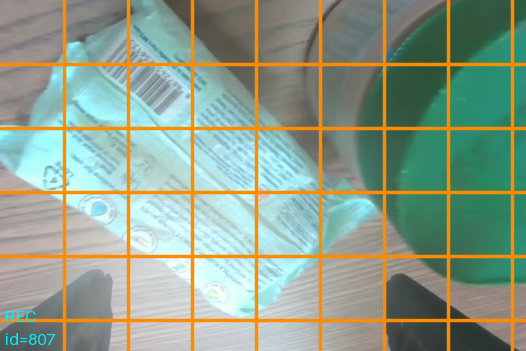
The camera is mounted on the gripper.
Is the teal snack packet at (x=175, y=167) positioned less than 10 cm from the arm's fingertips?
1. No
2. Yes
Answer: 2
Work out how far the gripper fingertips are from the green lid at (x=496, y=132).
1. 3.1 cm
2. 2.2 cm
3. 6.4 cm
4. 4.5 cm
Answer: 3
